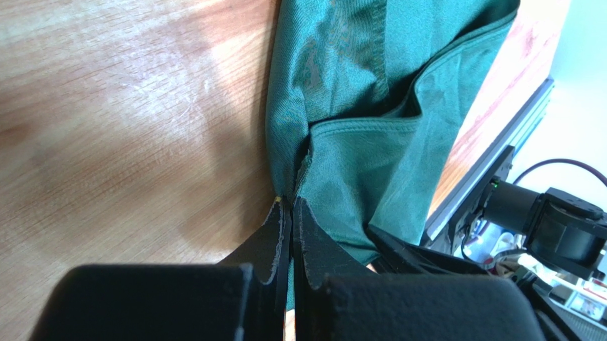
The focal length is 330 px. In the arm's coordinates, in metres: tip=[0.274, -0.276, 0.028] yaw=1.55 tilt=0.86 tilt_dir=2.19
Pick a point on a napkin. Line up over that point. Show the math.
Napkin: pixel (360, 153)
Going straight down, the gripper lands at: (263, 188)
Offset right in the image: about 0.068 m
Offset up in the image: about 0.003 m
Image right, in the arm's axes = (cos(yaw), sin(yaw)) = (cos(1.55), sin(1.55)) = (0.021, 1.000)
Image up, in the arm's axes = (-sin(yaw), cos(yaw)) = (-1.000, 0.021)
Move = offset right * image right + offset up * image up = 0.068 * (0.021, 1.000) + 0.003 * (-1.000, 0.021) = (-0.002, 0.068) m
New position = tip + move = (0.274, -0.276) + (-0.002, 0.068) = (0.272, -0.208) m
Length of the move = sqrt((-0.002)^2 + 0.068^2) = 0.068 m
Lined up before moving (within 0.02 m)? 0.068 >= 0.02, so no
